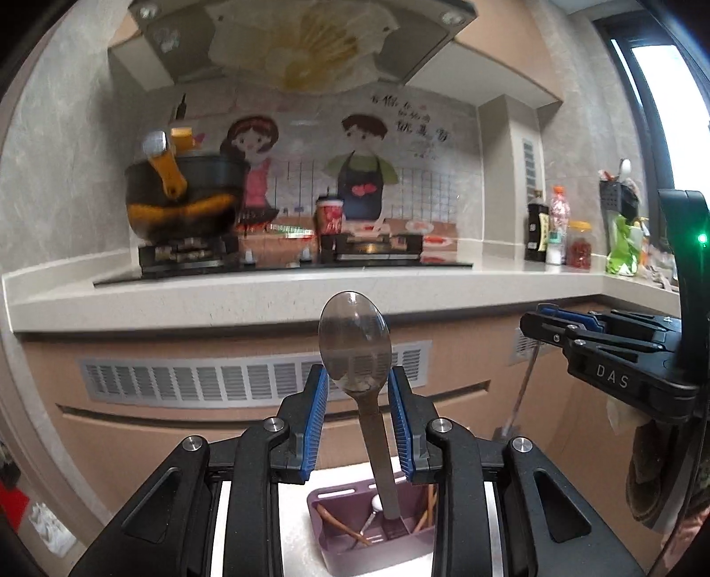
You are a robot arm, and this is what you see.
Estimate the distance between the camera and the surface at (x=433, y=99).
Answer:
86.0 cm
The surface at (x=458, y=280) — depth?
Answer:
36.9 cm
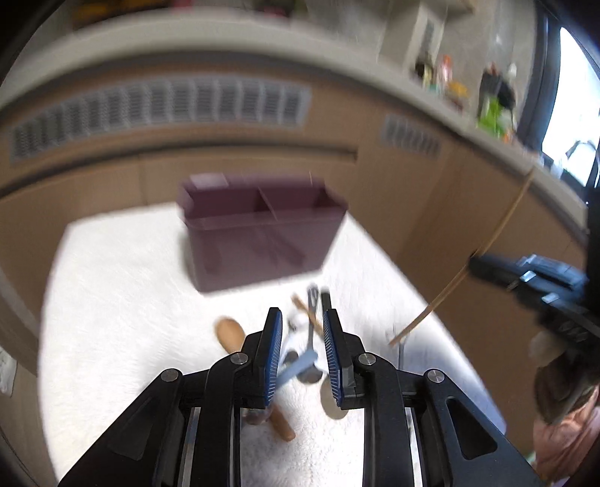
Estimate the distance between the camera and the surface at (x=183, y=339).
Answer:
20.9 cm
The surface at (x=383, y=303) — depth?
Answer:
31.5 cm
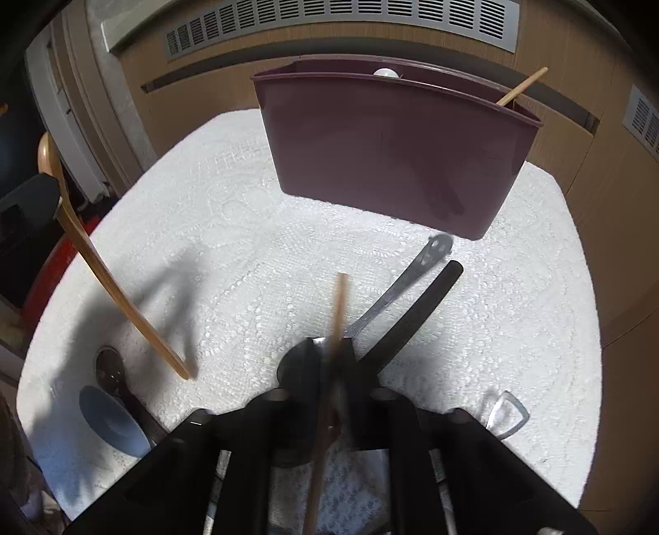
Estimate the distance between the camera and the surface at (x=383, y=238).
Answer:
17.4 cm
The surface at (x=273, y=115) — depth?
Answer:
14.4 cm
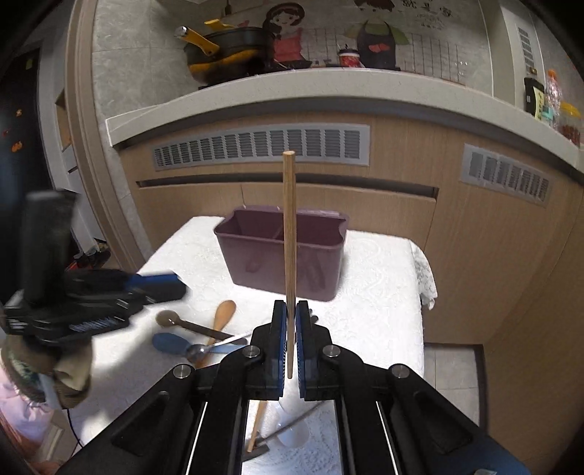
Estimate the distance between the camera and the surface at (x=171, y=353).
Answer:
26.4 cm
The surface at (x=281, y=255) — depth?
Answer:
29.8 cm
